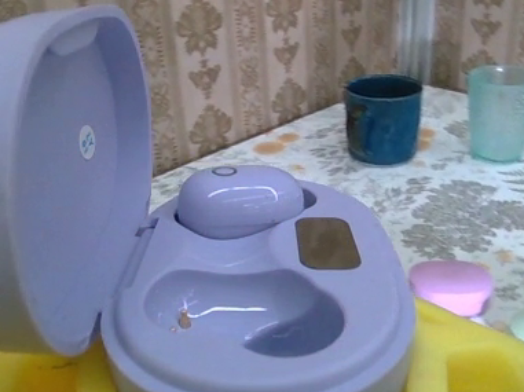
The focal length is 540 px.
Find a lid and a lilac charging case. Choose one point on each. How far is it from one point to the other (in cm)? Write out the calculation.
Lid: at (44, 142), depth ≈ 6.9 cm
Lilac charging case: at (297, 329), depth ≈ 6.8 cm
Gap in the image plane ≈ 4.0 cm
Depth gap = 6.9 - 6.8 = 0.1 cm
Straight-line distance = √(gap in the image plane² + depth gap²) = √(4.0² + 0.1²) = 4.0 cm
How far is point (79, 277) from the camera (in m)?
0.070
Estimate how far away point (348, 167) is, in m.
0.627
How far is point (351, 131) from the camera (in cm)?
62.2
